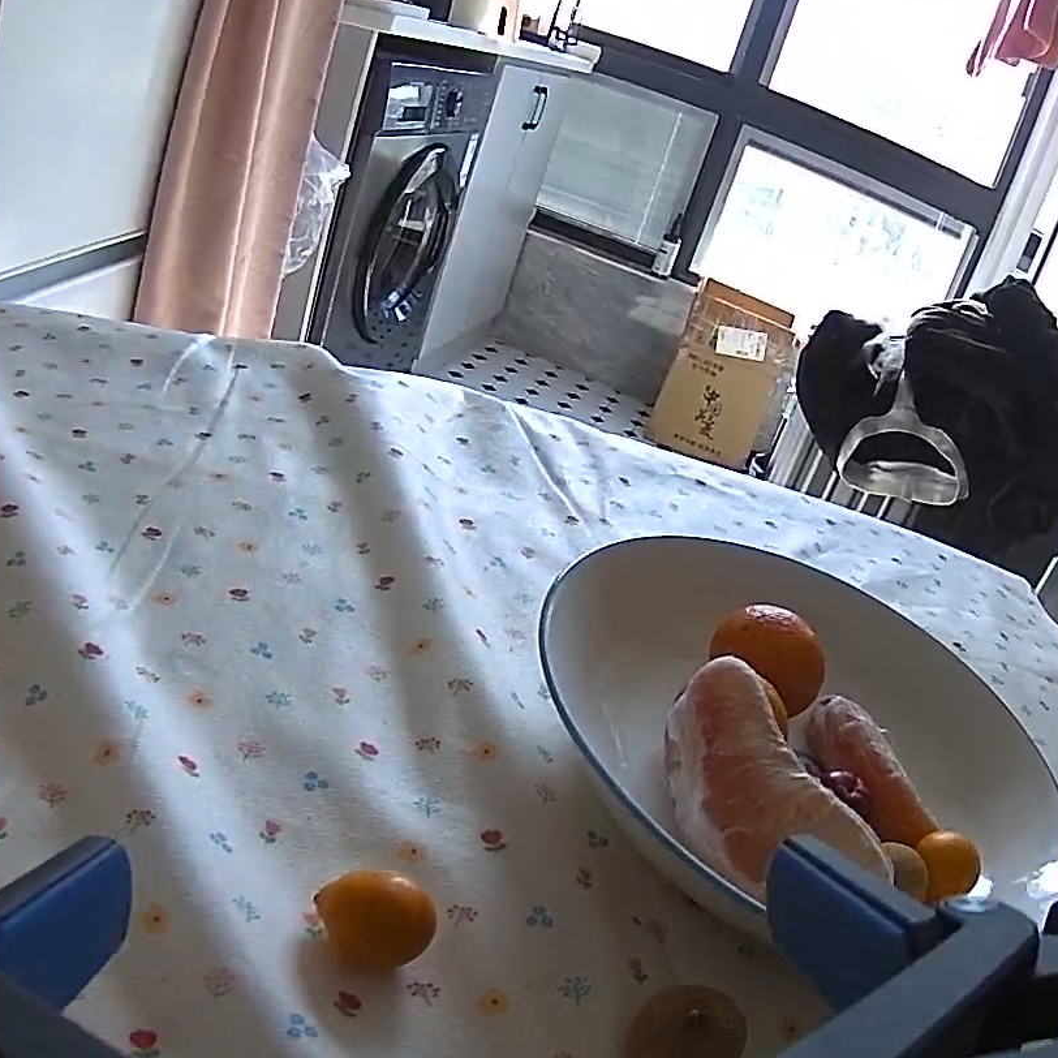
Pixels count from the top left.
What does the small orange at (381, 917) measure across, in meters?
About 0.027 m.
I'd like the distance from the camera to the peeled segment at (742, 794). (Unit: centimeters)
About 26.5 cm.
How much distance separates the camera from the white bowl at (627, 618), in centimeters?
About 34.5 cm.
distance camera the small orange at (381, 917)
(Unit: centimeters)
About 22.2 cm.
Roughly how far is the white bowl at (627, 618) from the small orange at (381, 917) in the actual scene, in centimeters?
About 16.3 cm.
